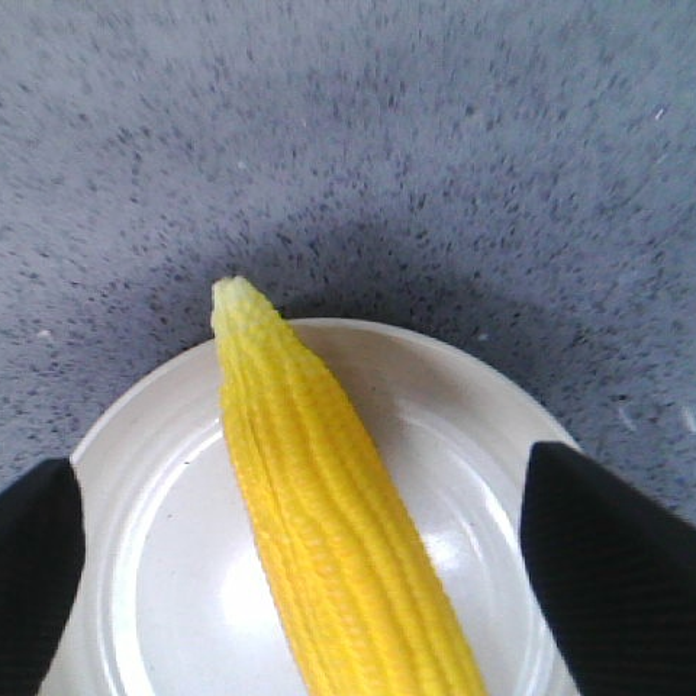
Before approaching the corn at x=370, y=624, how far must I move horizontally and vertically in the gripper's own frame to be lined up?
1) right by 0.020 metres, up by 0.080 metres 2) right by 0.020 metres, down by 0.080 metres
2) right by 0.020 metres, down by 0.080 metres

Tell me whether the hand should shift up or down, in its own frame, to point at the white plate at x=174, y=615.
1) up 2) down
2) down

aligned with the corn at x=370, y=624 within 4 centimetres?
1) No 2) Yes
1) No

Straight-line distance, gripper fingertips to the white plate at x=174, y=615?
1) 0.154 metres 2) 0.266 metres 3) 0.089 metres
1) 0.154 metres

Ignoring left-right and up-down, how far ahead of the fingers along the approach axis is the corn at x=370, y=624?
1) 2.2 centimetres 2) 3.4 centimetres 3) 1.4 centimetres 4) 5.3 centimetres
4) 5.3 centimetres

